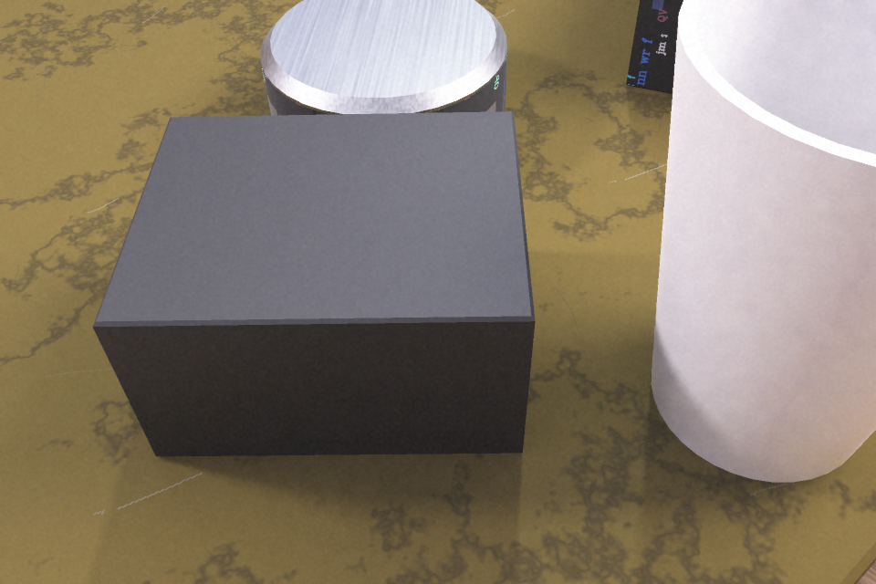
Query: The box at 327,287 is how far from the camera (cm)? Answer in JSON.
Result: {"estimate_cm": 18}
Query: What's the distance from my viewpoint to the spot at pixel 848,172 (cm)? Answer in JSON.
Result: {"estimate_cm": 13}
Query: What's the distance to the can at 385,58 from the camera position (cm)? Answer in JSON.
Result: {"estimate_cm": 28}
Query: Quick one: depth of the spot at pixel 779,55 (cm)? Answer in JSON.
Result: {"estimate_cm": 19}
